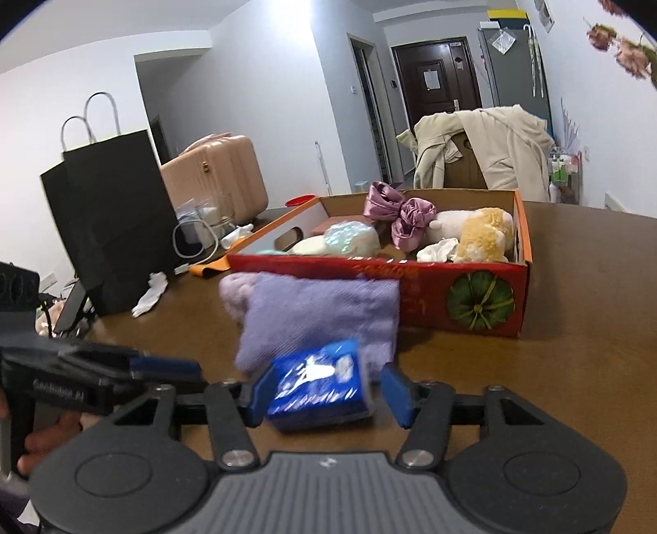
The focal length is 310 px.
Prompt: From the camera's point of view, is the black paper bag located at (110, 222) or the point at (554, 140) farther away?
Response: the point at (554, 140)

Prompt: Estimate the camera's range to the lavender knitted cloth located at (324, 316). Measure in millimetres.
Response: approximately 246 millimetres

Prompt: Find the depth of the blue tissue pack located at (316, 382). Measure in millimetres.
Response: approximately 204 millimetres

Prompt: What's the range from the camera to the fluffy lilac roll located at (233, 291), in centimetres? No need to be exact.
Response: approximately 31 centimetres

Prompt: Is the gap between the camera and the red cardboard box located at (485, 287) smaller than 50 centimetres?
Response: yes

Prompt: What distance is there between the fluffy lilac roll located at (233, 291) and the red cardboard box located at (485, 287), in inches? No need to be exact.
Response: approximately 10 inches

